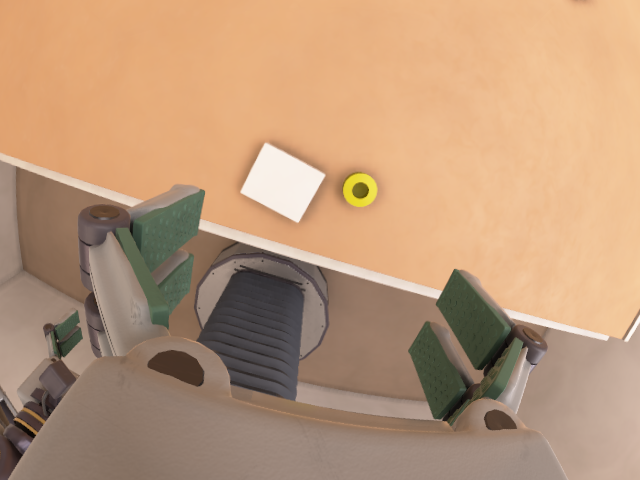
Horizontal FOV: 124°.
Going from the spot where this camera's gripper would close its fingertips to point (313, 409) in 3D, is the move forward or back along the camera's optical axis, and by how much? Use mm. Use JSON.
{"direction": "back", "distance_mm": 87}

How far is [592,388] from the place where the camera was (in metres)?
1.052

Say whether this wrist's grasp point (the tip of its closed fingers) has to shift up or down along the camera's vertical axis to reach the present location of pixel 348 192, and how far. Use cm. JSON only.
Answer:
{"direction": "up", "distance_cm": 8.4}

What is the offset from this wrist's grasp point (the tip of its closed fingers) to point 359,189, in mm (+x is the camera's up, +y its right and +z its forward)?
(91, 57, 292)

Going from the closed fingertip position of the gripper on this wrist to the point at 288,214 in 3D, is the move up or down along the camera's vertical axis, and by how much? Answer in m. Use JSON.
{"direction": "up", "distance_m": 0.055}

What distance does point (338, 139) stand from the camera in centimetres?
40.0

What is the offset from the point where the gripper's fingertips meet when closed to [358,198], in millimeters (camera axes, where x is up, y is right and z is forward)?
(77, 55, 283)

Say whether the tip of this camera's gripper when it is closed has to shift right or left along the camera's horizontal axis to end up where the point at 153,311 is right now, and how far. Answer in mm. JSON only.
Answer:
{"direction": "left", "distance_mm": 29}

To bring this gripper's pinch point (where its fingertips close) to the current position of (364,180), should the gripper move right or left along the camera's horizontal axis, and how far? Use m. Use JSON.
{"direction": "right", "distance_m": 0.062}

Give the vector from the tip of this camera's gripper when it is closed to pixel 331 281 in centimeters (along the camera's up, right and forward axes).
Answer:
(-18.4, 5.7, 130.7)

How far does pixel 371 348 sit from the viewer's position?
1.590 metres

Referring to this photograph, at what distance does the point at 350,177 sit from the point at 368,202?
4.4 centimetres

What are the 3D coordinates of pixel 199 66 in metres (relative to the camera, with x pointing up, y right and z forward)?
(0.253, -0.176, 0.357)

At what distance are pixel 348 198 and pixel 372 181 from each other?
4.1 centimetres

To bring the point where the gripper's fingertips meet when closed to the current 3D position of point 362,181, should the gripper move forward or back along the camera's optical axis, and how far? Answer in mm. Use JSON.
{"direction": "forward", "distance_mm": 273}

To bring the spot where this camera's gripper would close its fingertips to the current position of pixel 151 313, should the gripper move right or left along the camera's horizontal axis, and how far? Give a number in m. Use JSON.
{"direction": "left", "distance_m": 0.029}

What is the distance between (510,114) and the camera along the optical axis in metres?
0.378

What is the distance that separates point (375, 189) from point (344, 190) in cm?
4.4

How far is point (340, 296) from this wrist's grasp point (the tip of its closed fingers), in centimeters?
136.7

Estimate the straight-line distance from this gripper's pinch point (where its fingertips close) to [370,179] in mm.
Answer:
300
